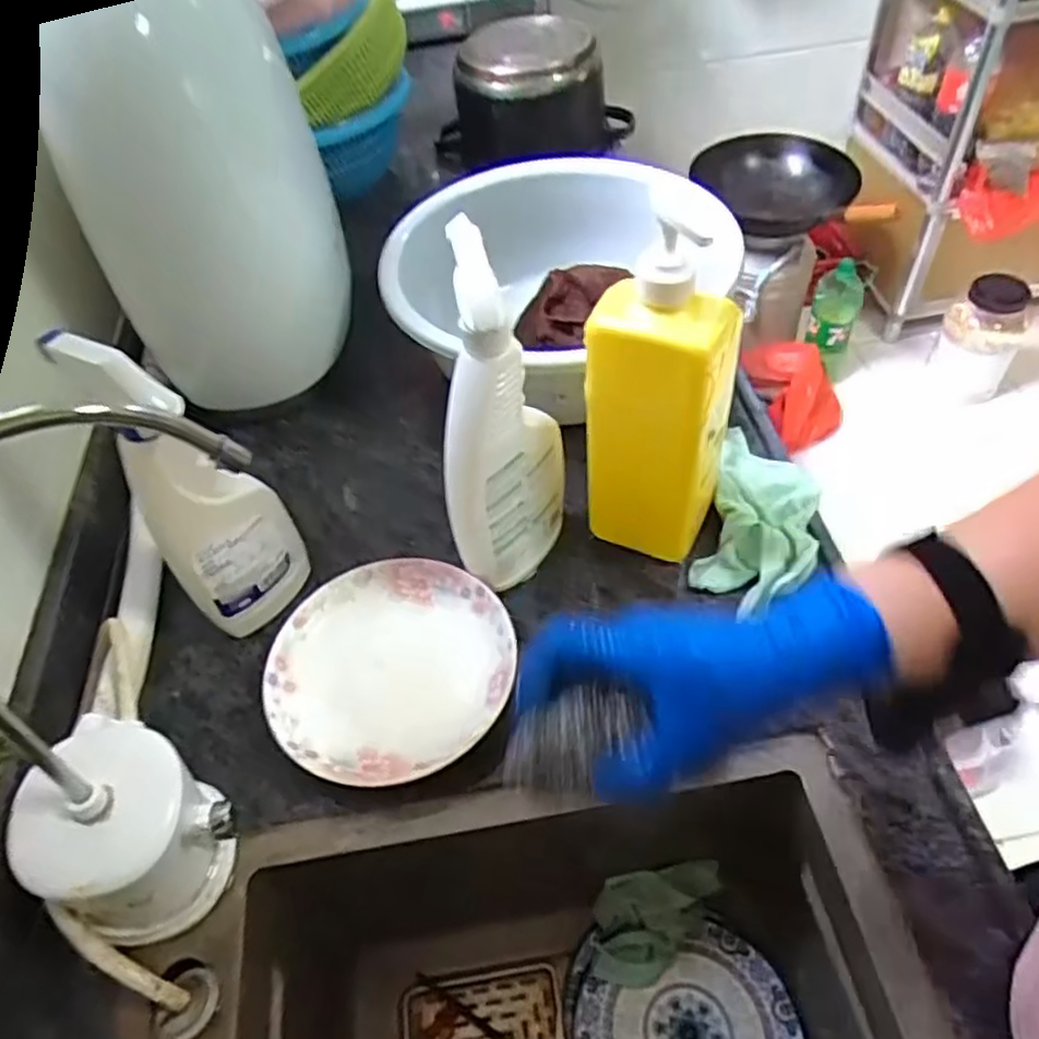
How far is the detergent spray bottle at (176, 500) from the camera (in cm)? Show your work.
Endpoints: (58, 329), (242, 638)
Real size ≈ 24.8 cm
Size in pixels = √((242 − 58)² + (638 − 329)²) = 360 px
Focal length ≈ 770 px
Depth = focal length × real size ÷ size in pixels = 770 × 24.8 ÷ 360 = 53.0 cm
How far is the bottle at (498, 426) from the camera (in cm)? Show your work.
Endpoints: (475, 223), (475, 577)
Real size ≈ 24.0 cm
Size in pixels = 577 − 223 = 354 px
Depth = focal length × real size ÷ size in pixels = 770 × 24.0 ÷ 354 = 52.2 cm
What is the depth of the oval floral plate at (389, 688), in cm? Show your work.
Endpoints: (263, 670), (516, 670)
Real size ≈ 18.2 cm
Size in pixels = 516 − 263 = 253 px
Depth = focal length × real size ÷ size in pixels = 770 × 18.2 ÷ 253 = 55.4 cm
